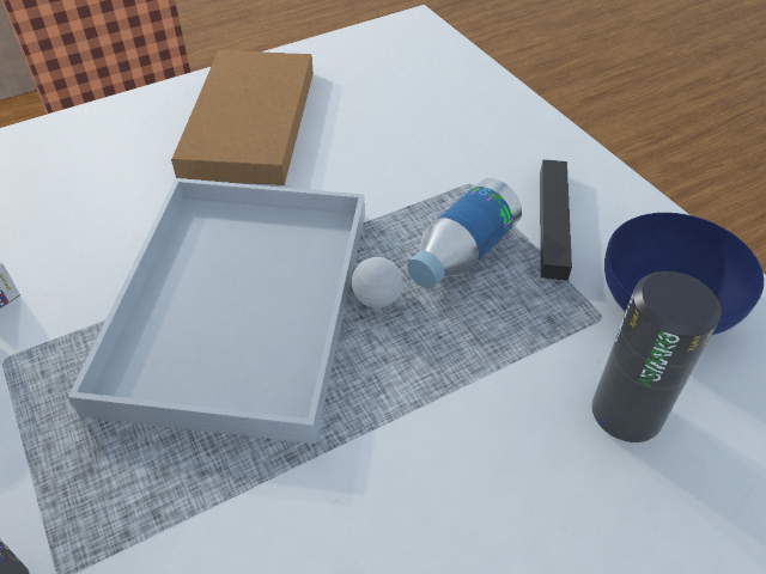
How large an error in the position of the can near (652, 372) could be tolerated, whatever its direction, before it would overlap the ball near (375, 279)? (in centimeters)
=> 17.3
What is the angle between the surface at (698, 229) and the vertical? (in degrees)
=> 7
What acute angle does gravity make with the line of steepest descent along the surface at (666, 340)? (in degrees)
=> 0
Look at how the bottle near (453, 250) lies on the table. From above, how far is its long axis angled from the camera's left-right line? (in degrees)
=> 51
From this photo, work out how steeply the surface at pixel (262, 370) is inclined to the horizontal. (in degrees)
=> 0
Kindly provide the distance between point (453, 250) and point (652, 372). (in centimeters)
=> 20.0
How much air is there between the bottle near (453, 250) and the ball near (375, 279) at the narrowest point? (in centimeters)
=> 0.8
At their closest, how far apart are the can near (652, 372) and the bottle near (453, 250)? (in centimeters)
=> 14.4
